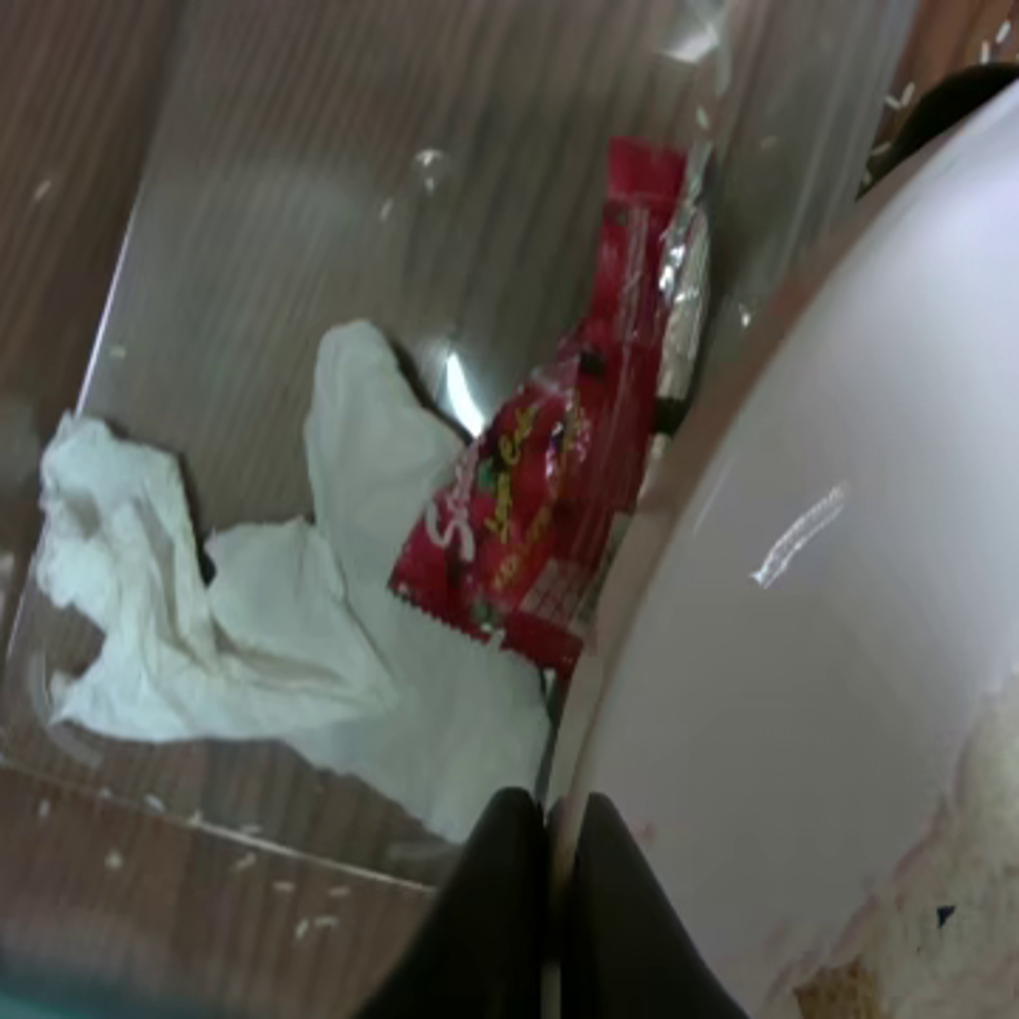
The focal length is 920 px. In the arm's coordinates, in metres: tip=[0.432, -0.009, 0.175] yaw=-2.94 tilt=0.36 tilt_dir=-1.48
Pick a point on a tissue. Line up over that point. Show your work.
Tissue: pixel (264, 638)
Where the gripper would land: (529, 602)
Gap right in the image ≈ -0.074 m
Gap up in the image ≈ -0.014 m
Image right, in the arm's axes = (cos(yaw), sin(yaw)) = (cos(-2.94), sin(-2.94)) = (-0.980, -0.200)
Image up, in the arm's axes = (-sin(yaw), cos(yaw)) = (0.200, -0.980)
Move = gap right · image right + gap up · image up = -0.074 · (-0.980, -0.200) + (-0.014) · (0.200, -0.980) = (0.070, 0.029) m
Goal = tip + move = (0.432, -0.009) + (0.070, 0.029) = (0.502, 0.020) m
Length of the move = √(0.070² + 0.029²) = 0.076 m
Lined up to begin with (within 0.02 m)? 0.076 ≥ 0.02, so no
